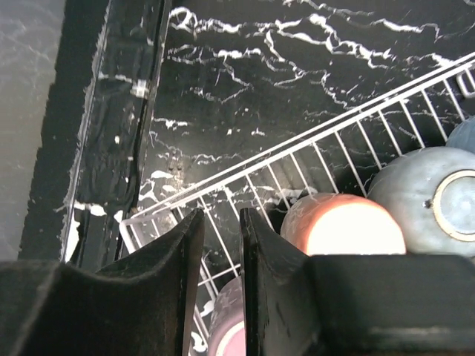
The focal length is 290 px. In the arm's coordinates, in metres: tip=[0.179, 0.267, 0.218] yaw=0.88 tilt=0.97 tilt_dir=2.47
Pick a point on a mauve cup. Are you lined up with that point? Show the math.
Mauve cup: pixel (226, 341)
Where the gripper would land if it went straight down: (231, 210)
Gap right in the picture ≈ -0.001 m
Gap up in the picture ≈ -0.097 m
Picture right, in the arm's axes = (cos(yaw), sin(yaw)) = (cos(0.88), sin(0.88)) = (0.637, 0.771)
Picture up, in the arm's axes = (-sin(yaw), cos(yaw)) = (-0.771, 0.637)
Move = gap right * picture right + gap up * picture up = -0.001 * (0.637, 0.771) + (-0.097) * (-0.771, 0.637) = (0.074, -0.063) m
New position = tip + move = (0.179, 0.267) + (0.074, -0.063) = (0.253, 0.204) m
Distance to move = sqrt(0.074^2 + (-0.063)^2) = 0.097 m
Lined up (within 0.02 m)? 0.097 >= 0.02, so no
